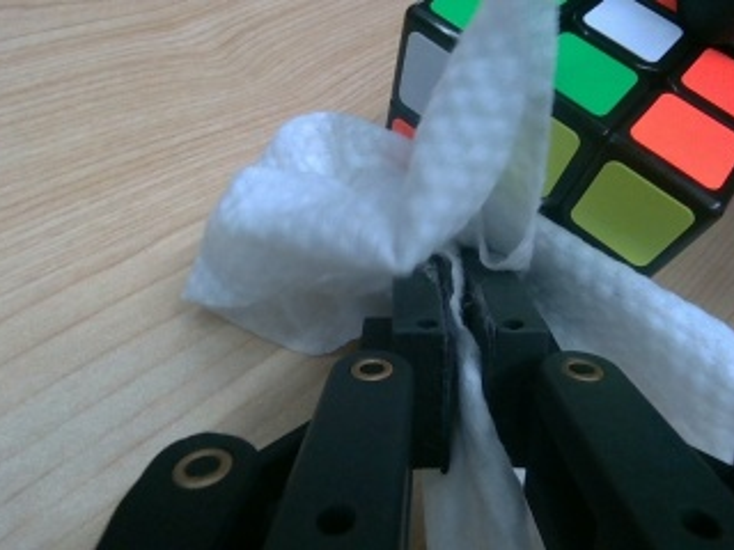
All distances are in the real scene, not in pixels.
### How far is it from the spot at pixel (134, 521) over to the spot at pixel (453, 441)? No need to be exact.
Straight line: 5 cm.

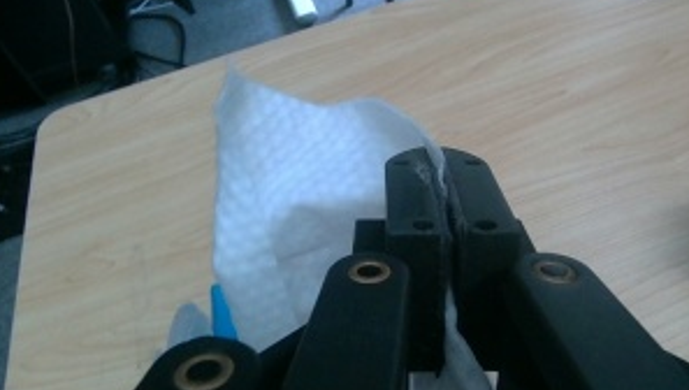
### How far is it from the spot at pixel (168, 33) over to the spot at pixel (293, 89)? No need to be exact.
Straight line: 142 cm.

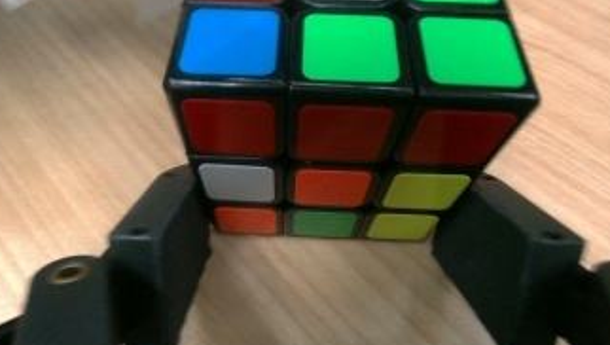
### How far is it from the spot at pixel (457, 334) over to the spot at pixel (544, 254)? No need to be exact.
Straight line: 4 cm.

